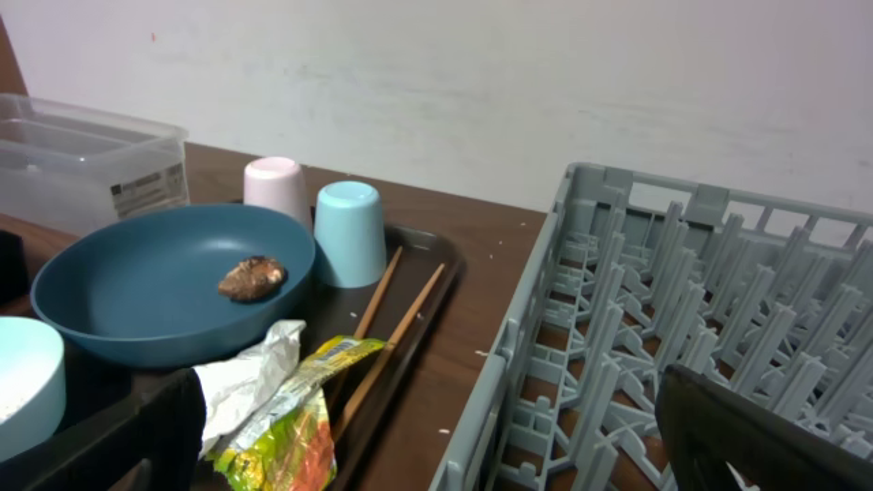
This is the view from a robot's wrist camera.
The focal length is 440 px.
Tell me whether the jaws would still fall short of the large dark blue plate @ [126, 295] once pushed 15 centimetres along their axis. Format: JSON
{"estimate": true}

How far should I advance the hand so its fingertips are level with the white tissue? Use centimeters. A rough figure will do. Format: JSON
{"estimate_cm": 13}

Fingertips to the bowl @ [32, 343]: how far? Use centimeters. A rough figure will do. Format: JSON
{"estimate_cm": 31}

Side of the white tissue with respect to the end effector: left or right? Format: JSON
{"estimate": "left"}

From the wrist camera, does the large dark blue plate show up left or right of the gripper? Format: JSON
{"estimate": "left"}

